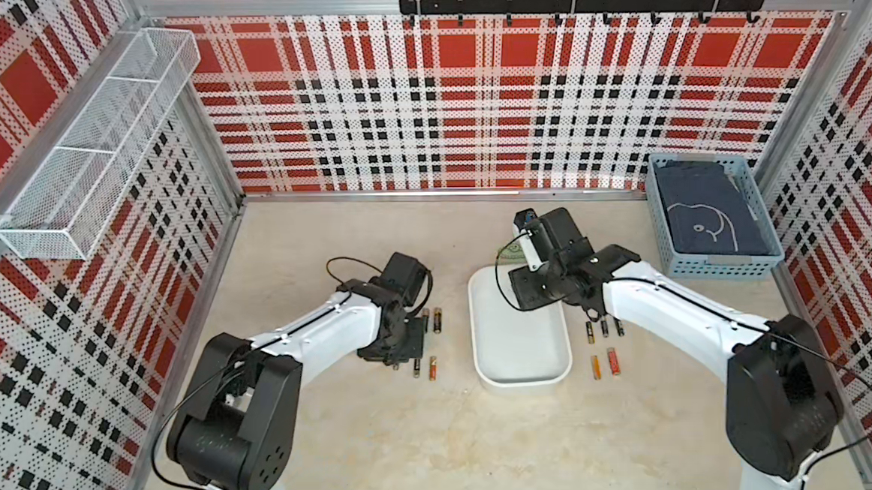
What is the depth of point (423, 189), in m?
1.296
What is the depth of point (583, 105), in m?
1.124
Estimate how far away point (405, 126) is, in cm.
115.7
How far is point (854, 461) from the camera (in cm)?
88.1
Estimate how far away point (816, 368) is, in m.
0.508
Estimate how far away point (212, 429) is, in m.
0.489
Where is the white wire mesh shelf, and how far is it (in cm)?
(60, 210), 69.7 cm
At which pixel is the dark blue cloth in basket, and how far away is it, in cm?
(707, 208), 109.6 cm
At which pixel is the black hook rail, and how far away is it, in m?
(654, 4), 0.903 m
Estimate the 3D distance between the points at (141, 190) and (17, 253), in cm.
32.6
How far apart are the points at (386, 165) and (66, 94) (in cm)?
60.8
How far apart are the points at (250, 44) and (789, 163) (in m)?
1.096
